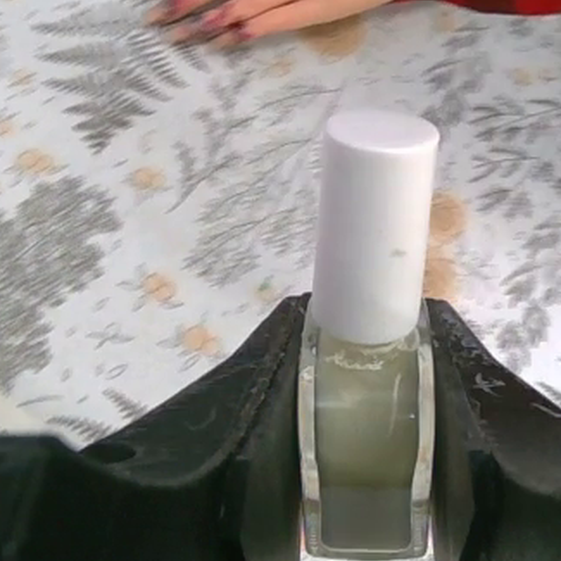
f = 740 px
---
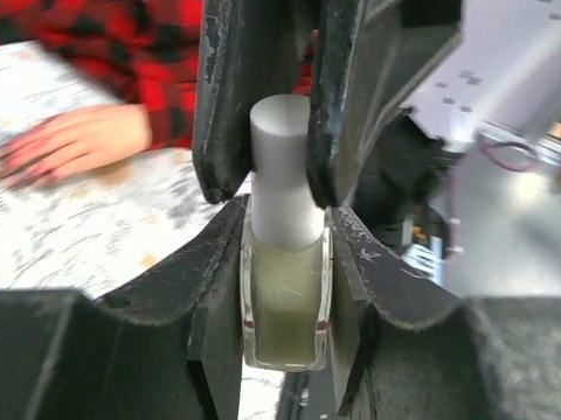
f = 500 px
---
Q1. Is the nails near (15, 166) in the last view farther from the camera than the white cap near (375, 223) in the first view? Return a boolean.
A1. true

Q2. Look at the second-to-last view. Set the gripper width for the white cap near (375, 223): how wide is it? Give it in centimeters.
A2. 1.5 cm

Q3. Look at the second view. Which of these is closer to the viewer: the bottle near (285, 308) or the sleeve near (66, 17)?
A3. the bottle

